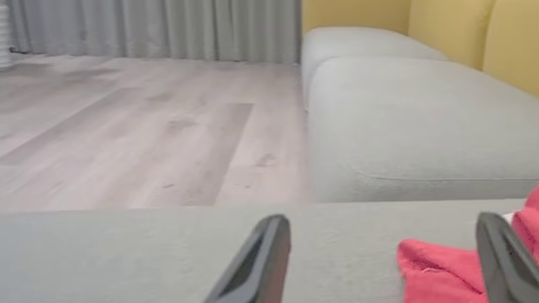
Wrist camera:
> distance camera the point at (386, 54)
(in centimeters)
Estimated at 169.0 cm.
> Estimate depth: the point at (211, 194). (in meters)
Roughly 1.414 m from the viewpoint.
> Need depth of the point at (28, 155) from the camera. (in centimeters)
Its depth is about 176.2 cm.
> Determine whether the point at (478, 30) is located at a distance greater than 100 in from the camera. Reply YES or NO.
NO
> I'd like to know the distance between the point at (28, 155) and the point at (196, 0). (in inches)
They're about 85.8 in apart.
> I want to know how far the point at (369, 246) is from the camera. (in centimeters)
About 36.5 cm.
